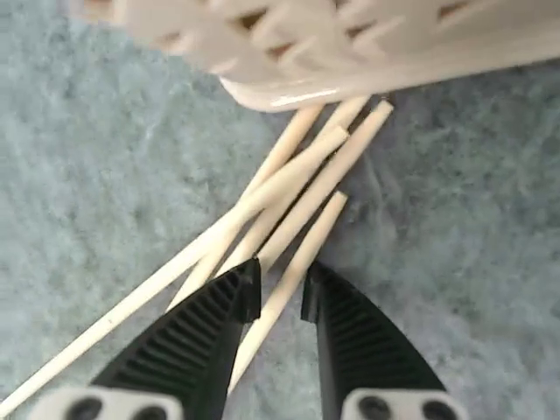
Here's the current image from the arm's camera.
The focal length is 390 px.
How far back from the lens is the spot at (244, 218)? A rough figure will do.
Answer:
5 in
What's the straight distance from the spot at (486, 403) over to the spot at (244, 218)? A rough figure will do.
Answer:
3 in
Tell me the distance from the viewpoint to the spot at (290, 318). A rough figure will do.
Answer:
5 in
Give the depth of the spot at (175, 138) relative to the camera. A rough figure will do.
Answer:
5 in
